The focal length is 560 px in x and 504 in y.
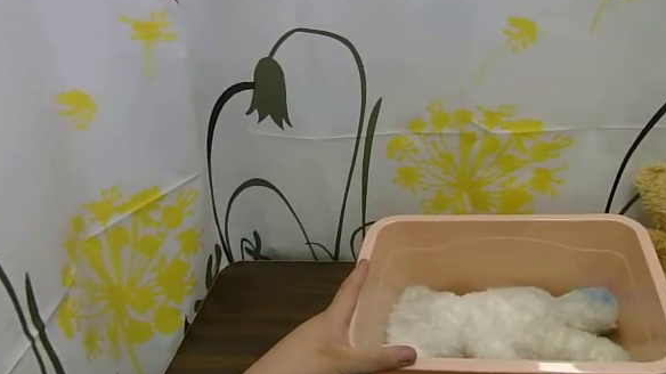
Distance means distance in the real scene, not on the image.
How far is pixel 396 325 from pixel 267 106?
35.8 cm

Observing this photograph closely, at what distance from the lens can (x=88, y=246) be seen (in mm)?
677

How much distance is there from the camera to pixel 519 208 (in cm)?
78.2

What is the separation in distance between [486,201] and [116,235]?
47.5cm

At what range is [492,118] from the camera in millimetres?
707

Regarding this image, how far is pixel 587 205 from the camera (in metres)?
0.76

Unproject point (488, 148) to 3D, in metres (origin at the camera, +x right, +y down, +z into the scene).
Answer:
(0.211, -0.059, 0.735)

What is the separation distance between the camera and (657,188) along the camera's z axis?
0.67 metres

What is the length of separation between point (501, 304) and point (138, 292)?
441mm

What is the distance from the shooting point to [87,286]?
66.0 cm

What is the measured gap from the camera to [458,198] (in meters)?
0.79

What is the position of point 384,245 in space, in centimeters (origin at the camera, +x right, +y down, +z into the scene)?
(6.1, 7.6, 65.0)

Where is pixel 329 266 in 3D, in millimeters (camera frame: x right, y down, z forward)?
(-3, 142, 910)

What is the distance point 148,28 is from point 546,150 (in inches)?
20.13

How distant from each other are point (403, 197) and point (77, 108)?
16.49 inches

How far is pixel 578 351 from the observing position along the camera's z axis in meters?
0.60

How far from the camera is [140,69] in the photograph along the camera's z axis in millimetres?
649
